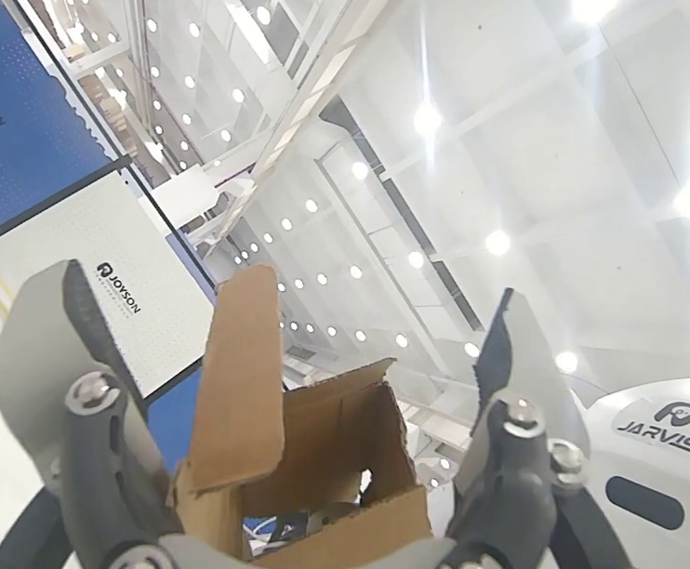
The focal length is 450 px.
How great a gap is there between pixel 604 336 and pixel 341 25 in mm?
4222

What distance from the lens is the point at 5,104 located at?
265.3 centimetres

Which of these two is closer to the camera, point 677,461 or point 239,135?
point 677,461

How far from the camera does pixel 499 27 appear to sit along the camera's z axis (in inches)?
150.47

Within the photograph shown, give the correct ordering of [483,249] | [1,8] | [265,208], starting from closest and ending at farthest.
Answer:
[1,8], [483,249], [265,208]

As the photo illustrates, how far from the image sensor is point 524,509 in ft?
0.24

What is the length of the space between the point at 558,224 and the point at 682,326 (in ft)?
4.89

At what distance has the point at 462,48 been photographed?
4.15m

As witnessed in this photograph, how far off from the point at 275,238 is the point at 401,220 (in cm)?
265.3

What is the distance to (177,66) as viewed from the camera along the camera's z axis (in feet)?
20.93

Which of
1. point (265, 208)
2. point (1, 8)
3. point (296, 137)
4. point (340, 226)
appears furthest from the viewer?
point (265, 208)

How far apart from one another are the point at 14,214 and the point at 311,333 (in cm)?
579.5

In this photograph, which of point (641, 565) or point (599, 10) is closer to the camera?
point (641, 565)

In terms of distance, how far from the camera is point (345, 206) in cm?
659.3

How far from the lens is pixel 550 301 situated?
524.5cm

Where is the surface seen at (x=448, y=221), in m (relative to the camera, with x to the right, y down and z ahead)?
(1.272, -0.772, 5.586)

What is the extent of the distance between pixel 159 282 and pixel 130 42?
5136 millimetres

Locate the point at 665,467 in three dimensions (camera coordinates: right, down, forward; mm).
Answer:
(247, 141, 348)

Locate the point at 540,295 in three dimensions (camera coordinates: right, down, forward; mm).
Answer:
(2263, 124, 5291)

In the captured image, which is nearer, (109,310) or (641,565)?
(641,565)

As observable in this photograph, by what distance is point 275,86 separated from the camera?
18.364 feet

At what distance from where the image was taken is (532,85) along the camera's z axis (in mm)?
3924

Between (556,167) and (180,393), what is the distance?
3.84 meters
